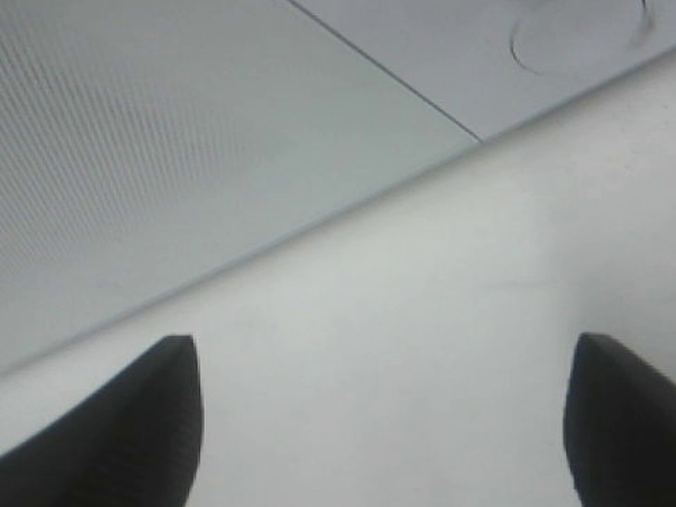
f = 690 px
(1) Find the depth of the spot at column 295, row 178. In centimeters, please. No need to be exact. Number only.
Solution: 23
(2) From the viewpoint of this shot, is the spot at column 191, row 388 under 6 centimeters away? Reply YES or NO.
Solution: NO.
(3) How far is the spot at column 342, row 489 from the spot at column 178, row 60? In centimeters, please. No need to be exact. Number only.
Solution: 15
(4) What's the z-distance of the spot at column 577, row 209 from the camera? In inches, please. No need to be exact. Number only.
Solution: 9
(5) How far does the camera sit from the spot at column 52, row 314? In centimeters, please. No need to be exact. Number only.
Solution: 32
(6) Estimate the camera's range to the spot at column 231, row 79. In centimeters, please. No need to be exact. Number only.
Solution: 19
